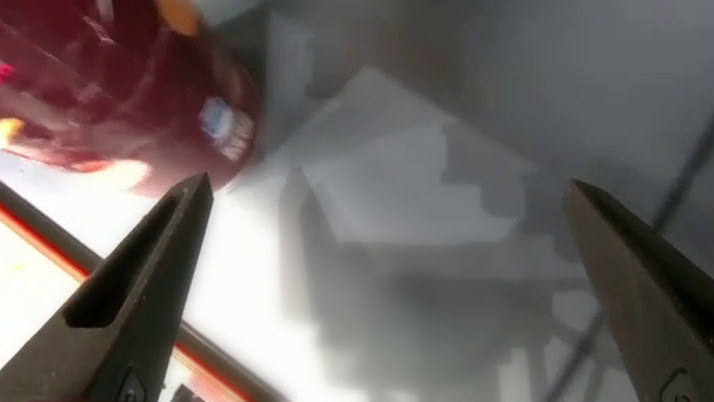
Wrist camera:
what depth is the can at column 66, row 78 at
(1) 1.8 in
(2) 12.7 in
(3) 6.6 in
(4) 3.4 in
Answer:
(4) 3.4 in
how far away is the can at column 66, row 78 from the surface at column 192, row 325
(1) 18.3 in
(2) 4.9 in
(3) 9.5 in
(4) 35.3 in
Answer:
(2) 4.9 in
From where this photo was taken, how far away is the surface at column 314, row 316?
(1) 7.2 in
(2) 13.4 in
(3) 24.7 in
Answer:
(1) 7.2 in
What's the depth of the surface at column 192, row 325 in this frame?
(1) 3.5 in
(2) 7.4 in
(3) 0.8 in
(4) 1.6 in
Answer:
(2) 7.4 in
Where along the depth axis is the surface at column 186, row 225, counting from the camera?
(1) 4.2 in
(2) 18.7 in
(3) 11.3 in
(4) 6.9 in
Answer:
(1) 4.2 in
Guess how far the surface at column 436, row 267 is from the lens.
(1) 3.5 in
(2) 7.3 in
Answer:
(2) 7.3 in
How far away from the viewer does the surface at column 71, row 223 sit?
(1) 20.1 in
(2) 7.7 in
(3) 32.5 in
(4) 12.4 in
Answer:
(2) 7.7 in
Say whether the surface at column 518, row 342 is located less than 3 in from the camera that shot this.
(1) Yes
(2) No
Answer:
(2) No
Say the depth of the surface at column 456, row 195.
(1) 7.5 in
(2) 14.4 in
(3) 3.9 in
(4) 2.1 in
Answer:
(1) 7.5 in
